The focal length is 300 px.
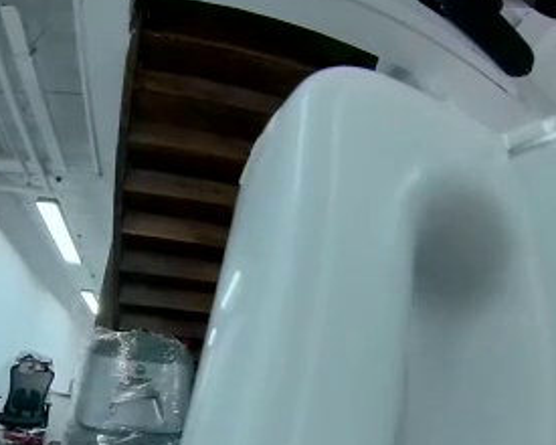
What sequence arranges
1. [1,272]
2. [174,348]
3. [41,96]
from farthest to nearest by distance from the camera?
[1,272], [41,96], [174,348]

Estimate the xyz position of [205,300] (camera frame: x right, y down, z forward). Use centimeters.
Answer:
(-53.2, 56.9, 215.4)

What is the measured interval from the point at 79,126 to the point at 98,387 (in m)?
1.853

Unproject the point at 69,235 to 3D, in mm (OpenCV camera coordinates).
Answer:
(-2031, 48, 2595)

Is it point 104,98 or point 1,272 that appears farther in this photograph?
point 1,272

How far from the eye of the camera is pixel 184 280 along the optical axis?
1.981 meters

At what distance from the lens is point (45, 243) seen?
3.096 metres

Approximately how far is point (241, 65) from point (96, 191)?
1.789 meters

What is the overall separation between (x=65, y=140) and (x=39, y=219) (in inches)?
51.39

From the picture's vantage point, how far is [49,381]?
8.582 feet

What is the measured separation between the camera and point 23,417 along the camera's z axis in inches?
87.46

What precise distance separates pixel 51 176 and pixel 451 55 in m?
2.833

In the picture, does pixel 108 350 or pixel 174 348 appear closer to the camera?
pixel 108 350

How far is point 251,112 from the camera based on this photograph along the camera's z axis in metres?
1.671

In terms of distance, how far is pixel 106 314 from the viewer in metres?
1.918

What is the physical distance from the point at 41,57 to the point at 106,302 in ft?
5.579

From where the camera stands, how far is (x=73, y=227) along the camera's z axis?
2.972 m

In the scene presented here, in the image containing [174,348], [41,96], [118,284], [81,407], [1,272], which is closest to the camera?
[81,407]

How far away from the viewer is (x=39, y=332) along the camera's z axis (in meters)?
3.123

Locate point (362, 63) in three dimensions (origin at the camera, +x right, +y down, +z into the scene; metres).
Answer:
(0.497, -0.915, 1.749)

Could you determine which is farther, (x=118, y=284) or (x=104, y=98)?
(x=118, y=284)

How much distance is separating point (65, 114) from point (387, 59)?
6.634 feet

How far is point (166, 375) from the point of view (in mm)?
1101
